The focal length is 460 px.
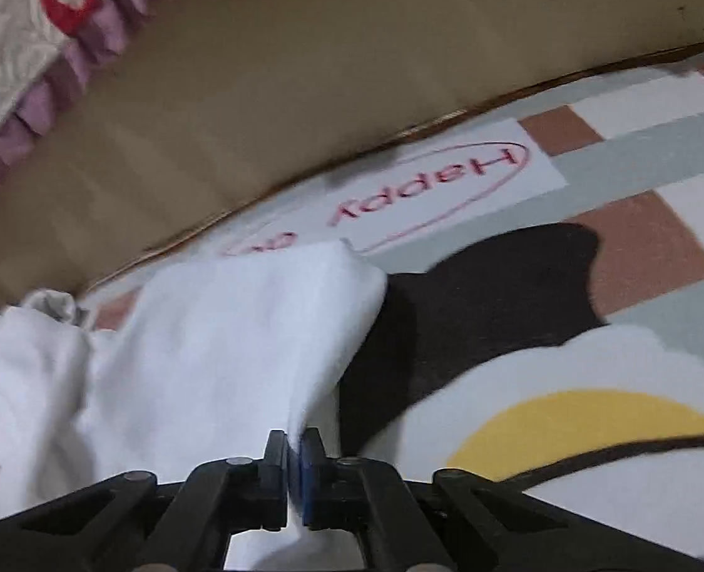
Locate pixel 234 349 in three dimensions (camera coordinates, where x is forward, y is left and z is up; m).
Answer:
(0.209, 0.054, -0.029)

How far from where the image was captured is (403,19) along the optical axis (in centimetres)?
32.5

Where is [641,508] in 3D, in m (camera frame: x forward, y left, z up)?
(0.125, -0.104, -0.072)

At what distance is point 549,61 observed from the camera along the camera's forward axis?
34.1cm

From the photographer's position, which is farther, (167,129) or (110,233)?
(110,233)

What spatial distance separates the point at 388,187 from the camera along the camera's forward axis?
34.0cm

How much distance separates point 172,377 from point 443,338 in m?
0.132

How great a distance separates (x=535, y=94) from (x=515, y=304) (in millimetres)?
230

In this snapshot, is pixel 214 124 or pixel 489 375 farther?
pixel 214 124

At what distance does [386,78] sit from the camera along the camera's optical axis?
360mm

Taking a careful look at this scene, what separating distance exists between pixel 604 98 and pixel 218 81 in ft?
1.028

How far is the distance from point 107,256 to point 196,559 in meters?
0.503

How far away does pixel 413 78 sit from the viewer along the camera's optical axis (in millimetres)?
359

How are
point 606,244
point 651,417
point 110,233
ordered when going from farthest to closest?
1. point 110,233
2. point 606,244
3. point 651,417

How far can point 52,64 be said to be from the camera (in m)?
0.317

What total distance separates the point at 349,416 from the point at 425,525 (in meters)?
0.144

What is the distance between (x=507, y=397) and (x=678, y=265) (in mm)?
109

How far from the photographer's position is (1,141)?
359mm

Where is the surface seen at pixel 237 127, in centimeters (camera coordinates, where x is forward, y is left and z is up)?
(38.7, 9.7, 14.2)

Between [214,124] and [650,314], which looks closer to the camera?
[650,314]

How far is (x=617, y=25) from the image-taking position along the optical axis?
0.309 metres

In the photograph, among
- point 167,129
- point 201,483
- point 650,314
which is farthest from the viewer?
point 167,129

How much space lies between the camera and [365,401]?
213 mm
